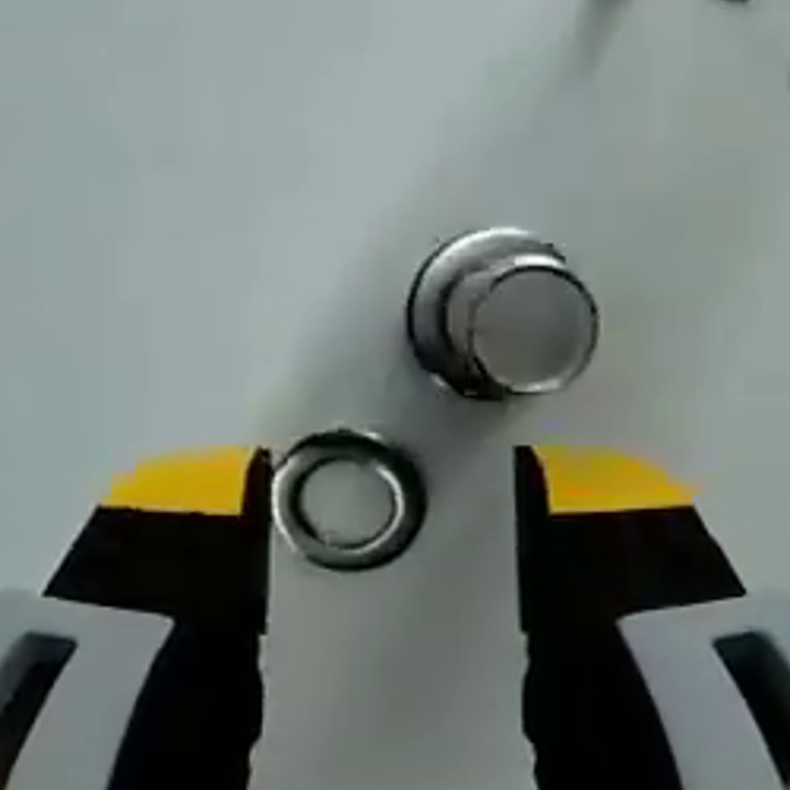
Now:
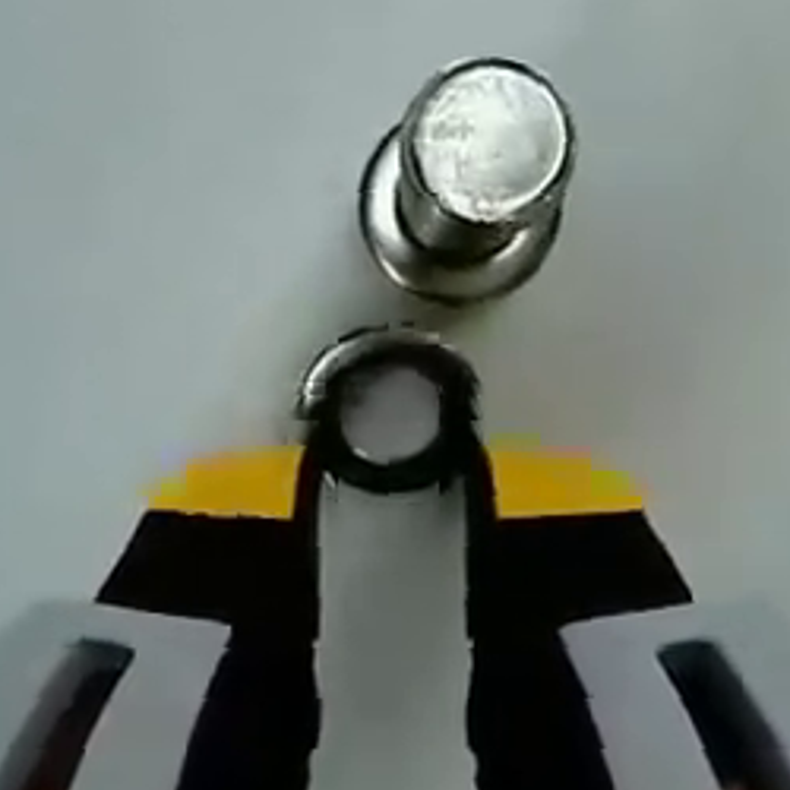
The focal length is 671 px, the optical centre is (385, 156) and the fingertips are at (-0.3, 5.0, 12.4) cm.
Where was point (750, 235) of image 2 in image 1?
[742, 272]
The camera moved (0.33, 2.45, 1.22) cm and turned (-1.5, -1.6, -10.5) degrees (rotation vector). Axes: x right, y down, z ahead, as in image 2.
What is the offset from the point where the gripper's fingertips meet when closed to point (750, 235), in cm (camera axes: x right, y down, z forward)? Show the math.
In image 1: (742, 272)
Lens distortion: too large to triangulate
Depth by eye: about 13.6 cm
Right of the camera: about 8.3 cm
Down from the camera: about 1.8 cm
From the fingertips = (right, down, depth) - fingertips = (8.3, 1.8, 13.6) - (-0.3, 5.0, 12.4) = (8.6, -3.2, 1.2) cm
Between the fingers? no
